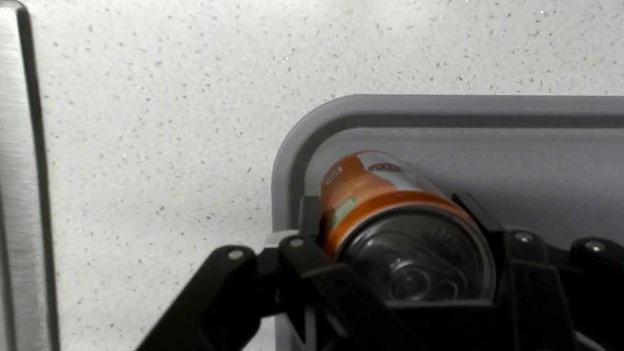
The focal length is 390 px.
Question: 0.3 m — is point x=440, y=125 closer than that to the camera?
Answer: yes

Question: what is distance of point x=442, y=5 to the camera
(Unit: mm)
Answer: 235

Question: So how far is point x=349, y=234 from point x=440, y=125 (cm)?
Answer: 13.9

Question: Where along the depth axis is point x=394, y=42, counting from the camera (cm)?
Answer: 23.9

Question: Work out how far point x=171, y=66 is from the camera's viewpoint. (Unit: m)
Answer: 0.242

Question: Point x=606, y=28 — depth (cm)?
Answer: 23.7

